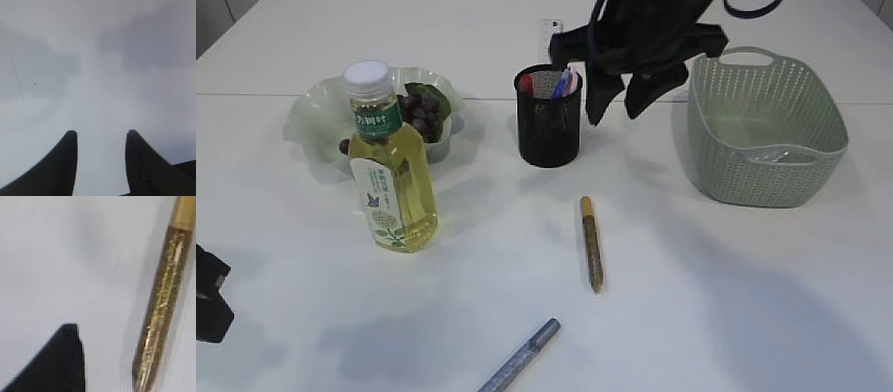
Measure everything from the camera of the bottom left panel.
Straight-line distance, the point at x=163, y=307 to the gold glue stick located at x=169, y=282: 1.3 centimetres.
The distance separating the point at x=106, y=299 and the point at x=61, y=367 is roughly 18.1 centimetres.
When the point at x=61, y=367 and the gold glue stick located at x=169, y=282 are compared by distance to the camera, the closer is the point at x=61, y=367.
The segment joining the point at x=145, y=197 and the point at x=22, y=308 has a length of 9.3 centimetres.
